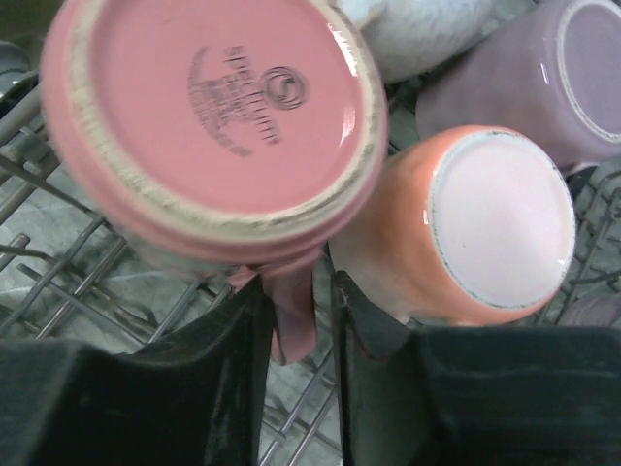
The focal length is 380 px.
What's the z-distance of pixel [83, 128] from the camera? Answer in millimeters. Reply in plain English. Close to 81 mm.
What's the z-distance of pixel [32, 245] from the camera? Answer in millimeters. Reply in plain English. Close to 187 mm.
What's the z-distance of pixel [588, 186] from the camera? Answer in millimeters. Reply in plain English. Close to 292 mm.
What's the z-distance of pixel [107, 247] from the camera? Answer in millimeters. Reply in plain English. Close to 196 mm.
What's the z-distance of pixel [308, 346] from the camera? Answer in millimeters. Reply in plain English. Close to 153 mm.
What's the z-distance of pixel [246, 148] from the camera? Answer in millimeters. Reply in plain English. Close to 92 mm.
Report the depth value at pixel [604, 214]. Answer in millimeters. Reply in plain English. Its depth is about 295 mm.
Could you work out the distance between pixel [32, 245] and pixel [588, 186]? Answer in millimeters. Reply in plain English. 369 mm
